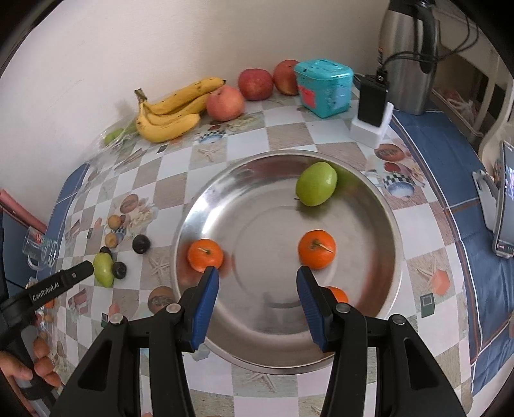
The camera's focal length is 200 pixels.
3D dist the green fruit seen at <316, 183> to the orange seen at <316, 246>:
6.5 centimeters
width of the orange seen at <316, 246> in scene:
3.5 centimeters
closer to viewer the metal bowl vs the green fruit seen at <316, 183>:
the green fruit
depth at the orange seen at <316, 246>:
16.7 centimeters
